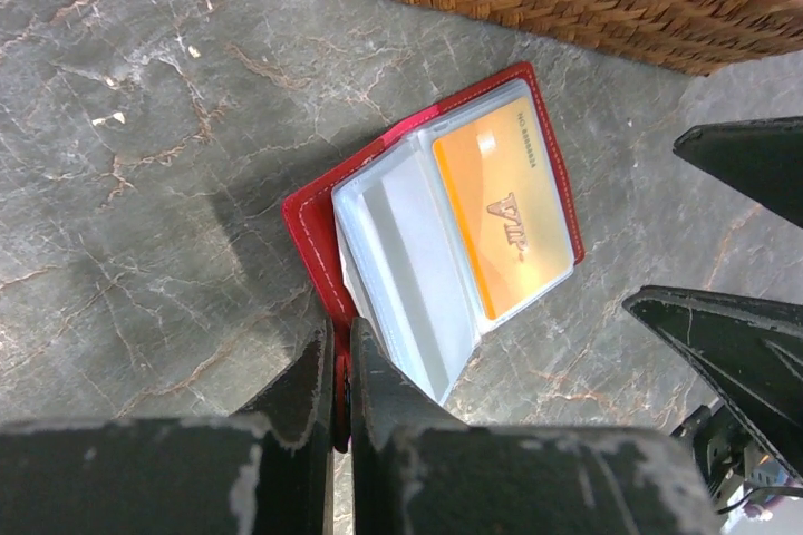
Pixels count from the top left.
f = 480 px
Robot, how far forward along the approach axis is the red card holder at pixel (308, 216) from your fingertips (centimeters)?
2.0 centimeters.
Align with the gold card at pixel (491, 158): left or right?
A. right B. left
A. right
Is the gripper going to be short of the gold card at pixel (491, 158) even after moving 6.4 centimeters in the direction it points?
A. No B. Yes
B. Yes
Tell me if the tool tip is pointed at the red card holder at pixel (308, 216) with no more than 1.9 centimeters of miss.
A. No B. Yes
A. No
